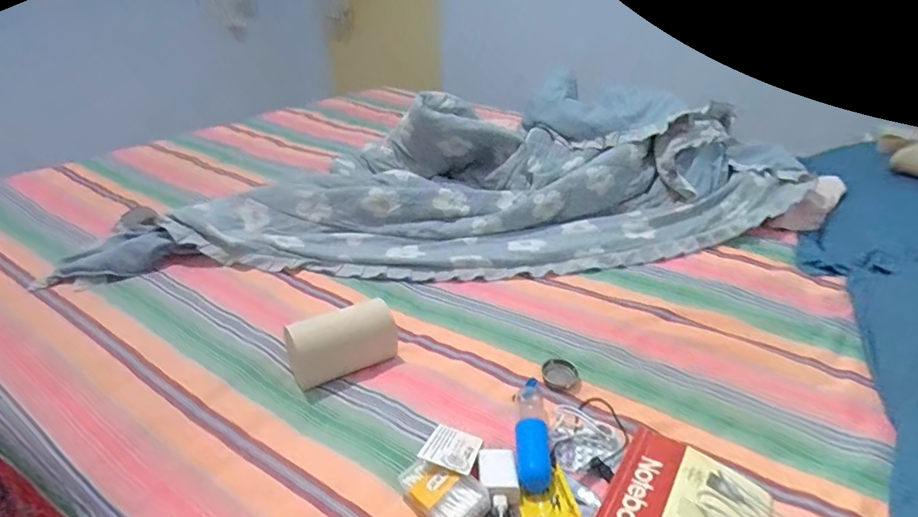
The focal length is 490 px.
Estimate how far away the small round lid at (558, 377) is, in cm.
63.0
